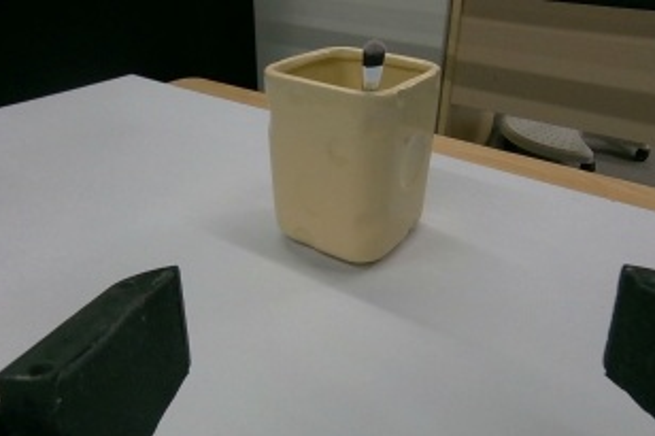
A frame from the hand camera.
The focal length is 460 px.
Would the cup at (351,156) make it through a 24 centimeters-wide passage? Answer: yep
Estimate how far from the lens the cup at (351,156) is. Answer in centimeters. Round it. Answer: 24 centimeters
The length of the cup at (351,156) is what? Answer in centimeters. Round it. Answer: 14 centimeters
